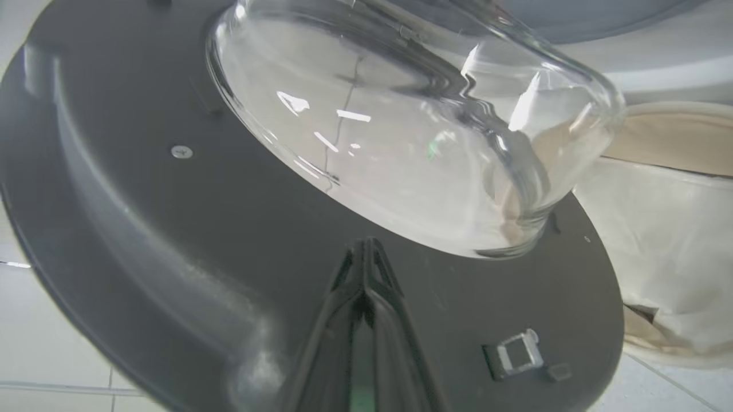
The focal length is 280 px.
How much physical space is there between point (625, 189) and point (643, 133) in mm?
113

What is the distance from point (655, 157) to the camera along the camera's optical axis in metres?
0.334

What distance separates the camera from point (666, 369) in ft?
1.195

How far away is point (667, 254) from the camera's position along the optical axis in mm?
354

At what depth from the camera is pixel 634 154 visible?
1.171 feet

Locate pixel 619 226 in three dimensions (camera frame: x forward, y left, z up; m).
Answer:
(0.403, -0.379, -0.032)

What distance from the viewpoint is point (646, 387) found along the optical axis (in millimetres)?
376

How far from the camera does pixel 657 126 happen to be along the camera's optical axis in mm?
300

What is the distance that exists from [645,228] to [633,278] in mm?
73

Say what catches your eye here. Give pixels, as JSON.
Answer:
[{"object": "door", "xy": [143, 217]}]

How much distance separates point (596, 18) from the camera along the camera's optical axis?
26.9cm

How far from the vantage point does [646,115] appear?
29.9 centimetres

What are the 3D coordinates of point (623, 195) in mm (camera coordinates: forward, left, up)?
(398, -381, 13)

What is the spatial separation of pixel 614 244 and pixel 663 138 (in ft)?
0.566
